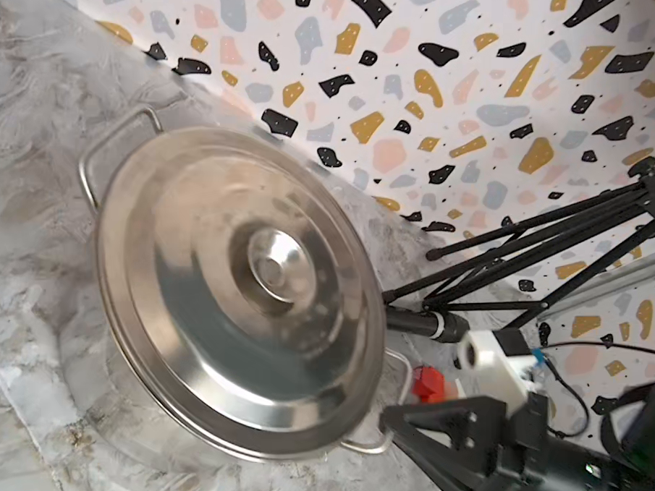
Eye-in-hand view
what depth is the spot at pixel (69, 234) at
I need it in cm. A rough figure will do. I'd say 46 cm.
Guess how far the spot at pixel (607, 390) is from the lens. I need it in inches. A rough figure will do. It's about 37 in away.
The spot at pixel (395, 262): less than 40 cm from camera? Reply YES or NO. NO
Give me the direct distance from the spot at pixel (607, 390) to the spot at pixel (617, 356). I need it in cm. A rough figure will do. Looks like 6 cm.
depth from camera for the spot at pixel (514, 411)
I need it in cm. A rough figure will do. 38 cm or so.
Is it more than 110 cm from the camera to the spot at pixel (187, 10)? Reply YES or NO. NO
